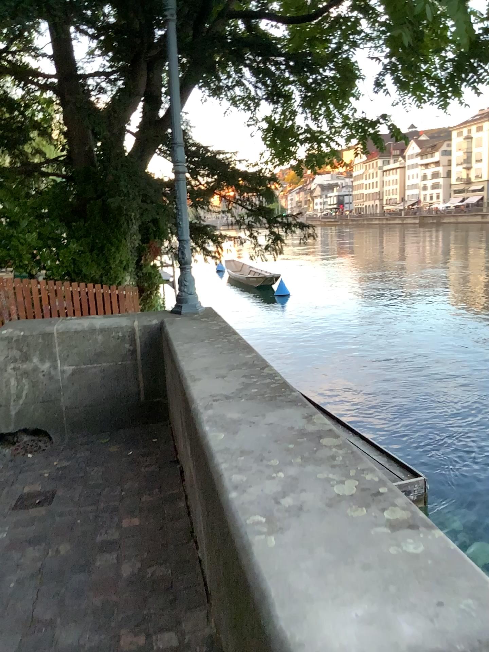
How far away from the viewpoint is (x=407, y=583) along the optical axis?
1.01m

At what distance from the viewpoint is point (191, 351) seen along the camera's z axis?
2896mm

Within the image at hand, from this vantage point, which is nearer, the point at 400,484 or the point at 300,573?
the point at 300,573

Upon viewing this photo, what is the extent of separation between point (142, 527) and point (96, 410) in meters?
1.50

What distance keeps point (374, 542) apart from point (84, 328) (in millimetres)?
3074

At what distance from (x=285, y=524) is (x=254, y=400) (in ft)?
2.90

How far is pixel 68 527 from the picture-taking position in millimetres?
2633

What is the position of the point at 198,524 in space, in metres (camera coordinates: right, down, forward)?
(-0.15, 0.67, 1.78)

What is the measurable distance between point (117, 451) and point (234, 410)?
1862mm

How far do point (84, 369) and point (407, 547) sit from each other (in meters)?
3.13

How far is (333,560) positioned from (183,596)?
1235 millimetres

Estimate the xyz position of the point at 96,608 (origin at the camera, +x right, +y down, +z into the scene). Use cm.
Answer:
(-55, 109, 204)

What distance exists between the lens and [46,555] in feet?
7.87

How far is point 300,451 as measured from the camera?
1601 mm

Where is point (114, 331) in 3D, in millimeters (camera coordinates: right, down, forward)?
(-925, 88, 3893)

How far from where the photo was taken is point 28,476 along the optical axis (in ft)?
10.8

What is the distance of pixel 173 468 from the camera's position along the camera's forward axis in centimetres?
318

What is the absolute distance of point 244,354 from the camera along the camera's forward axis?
281 centimetres

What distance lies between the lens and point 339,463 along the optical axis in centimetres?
150
